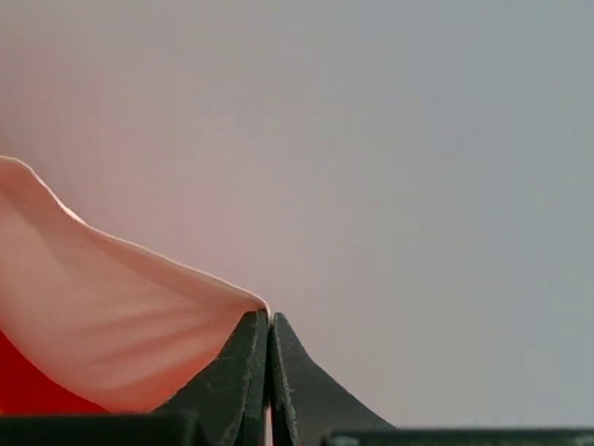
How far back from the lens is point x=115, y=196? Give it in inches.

12.0 in or so.

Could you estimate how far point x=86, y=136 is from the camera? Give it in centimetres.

Estimated at 29.8 cm.

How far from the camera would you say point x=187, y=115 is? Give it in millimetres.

Looks like 287 mm.

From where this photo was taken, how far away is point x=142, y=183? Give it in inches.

11.7 in, roughly.

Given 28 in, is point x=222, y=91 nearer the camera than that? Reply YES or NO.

YES.

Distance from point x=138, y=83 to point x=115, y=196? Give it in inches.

Somewhere around 2.4 in.

